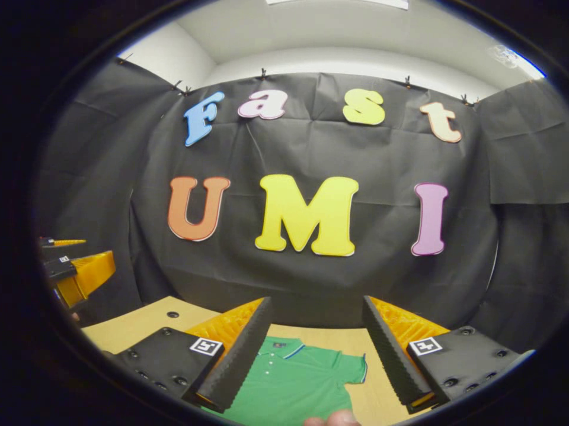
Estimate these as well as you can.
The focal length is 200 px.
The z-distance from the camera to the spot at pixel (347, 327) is 56 centimetres.
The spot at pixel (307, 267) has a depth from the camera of 61 centimetres.
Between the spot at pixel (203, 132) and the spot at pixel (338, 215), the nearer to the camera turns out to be the spot at pixel (338, 215).
